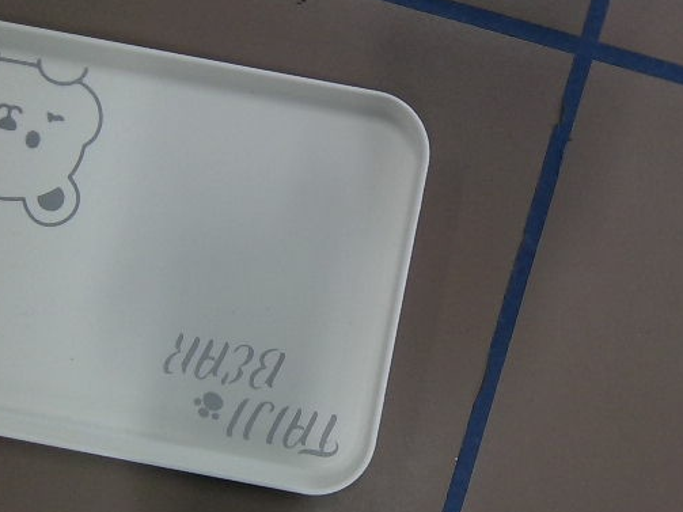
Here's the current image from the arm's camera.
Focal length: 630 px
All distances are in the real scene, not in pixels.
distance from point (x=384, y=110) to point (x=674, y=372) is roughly 0.220 m
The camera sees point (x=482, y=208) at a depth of 0.350 m.
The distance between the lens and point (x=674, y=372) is 0.344 m.
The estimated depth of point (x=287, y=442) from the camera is 0.354 m.
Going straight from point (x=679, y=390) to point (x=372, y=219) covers 0.199 m.
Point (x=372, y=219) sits 0.353 m from the camera.
